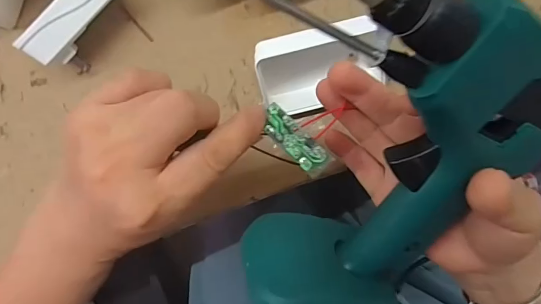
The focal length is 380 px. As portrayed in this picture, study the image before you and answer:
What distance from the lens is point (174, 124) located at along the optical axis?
16.0cm

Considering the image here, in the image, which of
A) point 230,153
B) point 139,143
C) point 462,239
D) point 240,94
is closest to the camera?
point 139,143

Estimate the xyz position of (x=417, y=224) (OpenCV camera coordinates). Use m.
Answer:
(0.077, 0.038, 0.197)

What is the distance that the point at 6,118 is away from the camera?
1.057 ft

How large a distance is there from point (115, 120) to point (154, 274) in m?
0.397

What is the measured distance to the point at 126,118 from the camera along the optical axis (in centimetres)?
16.9

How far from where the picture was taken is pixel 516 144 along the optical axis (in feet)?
0.546

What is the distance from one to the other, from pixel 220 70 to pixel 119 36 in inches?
3.61

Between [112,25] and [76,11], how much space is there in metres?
0.048

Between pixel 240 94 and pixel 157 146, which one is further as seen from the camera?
pixel 240 94

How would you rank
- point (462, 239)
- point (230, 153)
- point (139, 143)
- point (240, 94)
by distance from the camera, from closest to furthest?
point (139, 143) < point (230, 153) < point (462, 239) < point (240, 94)

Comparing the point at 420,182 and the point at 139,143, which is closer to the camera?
the point at 139,143

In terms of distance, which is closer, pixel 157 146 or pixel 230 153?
pixel 157 146

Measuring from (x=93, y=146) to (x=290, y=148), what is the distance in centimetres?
9.5

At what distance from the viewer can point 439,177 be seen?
7.02 inches

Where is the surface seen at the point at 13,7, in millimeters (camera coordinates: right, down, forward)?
(-225, -126, 329)

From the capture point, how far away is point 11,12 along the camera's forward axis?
330mm

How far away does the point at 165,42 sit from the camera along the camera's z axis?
0.315 m

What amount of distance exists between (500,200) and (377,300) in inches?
3.72

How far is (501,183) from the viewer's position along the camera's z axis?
5.98 inches

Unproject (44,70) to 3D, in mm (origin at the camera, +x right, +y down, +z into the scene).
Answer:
(-195, -71, 323)

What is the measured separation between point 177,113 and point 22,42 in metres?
0.184

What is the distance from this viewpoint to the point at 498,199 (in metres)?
0.154
